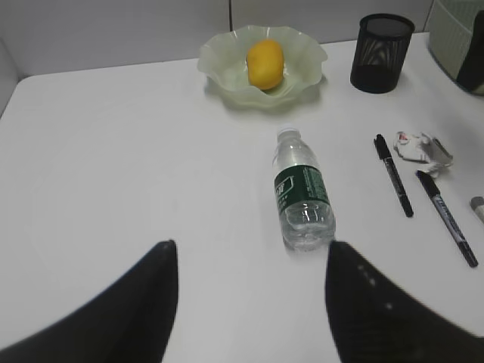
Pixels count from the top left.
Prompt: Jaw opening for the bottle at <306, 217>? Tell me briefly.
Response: 5.5 centimetres, roughly.

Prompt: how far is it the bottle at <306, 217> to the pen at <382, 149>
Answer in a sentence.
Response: My estimate is 19.5 centimetres.

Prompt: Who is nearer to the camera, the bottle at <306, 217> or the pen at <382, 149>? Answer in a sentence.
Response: The bottle is in front.

